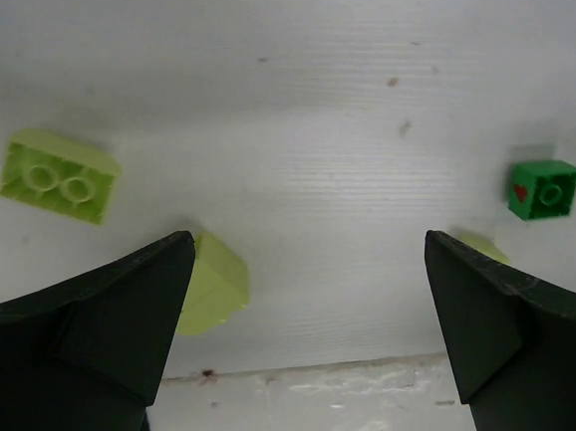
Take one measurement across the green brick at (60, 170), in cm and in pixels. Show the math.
True span: about 3.5 cm
Opposite edges: (49, 209), (70, 140)
Apparent span = sqrt((70 - 49)^2 + (209 - 140)^2) = 72 px
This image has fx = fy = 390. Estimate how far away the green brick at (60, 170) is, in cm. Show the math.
Distance = focal length * true span / apparent span = 390 * 3.5 / 72 = 19.0 cm
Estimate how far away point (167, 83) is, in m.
0.19
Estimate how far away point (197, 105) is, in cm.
19.9
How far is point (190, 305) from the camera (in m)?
0.21
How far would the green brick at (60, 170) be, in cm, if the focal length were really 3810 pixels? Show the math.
Distance = focal length * true span / apparent span = 3810 * 3.5 / 72 = 185.2 cm
